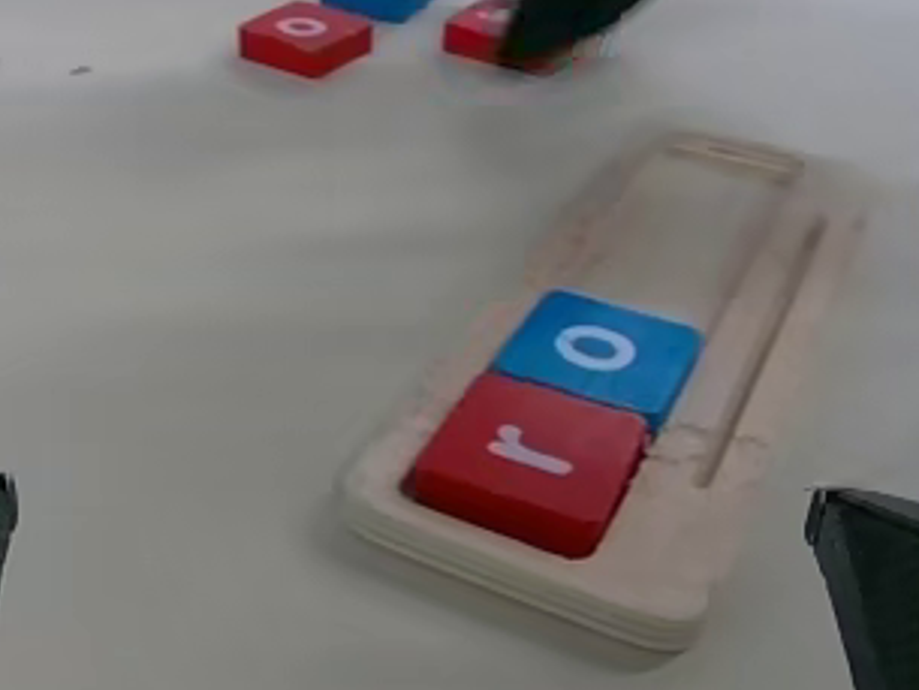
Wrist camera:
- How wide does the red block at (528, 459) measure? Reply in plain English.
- The red block at (528, 459) has a width of 3.1 centimetres.
